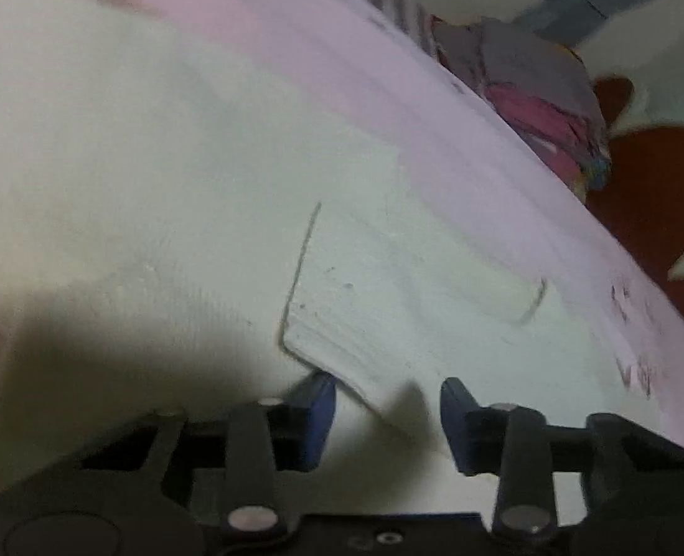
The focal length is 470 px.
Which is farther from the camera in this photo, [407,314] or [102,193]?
[407,314]

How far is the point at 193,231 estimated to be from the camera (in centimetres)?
13.6

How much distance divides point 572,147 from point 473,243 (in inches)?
45.92

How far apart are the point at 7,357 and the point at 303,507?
0.290ft

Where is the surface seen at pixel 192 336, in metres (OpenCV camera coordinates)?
(-0.041, 0.016, 0.121)

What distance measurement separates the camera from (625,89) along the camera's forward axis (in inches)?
56.64

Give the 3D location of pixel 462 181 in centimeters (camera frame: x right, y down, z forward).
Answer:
(7.5, -6.1, 27.8)

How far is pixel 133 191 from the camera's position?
12.7cm

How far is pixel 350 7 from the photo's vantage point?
295 millimetres

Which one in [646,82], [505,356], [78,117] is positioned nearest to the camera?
[78,117]

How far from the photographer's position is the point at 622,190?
1.29 meters

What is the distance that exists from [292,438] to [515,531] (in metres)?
0.06

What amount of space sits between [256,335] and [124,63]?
0.11 meters

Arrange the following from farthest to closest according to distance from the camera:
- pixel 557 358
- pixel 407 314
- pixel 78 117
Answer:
pixel 557 358
pixel 407 314
pixel 78 117

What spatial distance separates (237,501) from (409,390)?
0.357 feet

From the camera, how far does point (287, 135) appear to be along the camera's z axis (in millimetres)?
184

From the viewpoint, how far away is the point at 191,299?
0.412 ft

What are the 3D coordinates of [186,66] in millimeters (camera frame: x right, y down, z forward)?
(-63, -82, 162)

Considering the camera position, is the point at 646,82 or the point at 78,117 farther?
the point at 646,82

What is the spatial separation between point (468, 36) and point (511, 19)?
329 millimetres

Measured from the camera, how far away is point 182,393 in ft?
0.37

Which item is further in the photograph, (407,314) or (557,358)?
(557,358)

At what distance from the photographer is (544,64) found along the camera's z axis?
4.175 ft
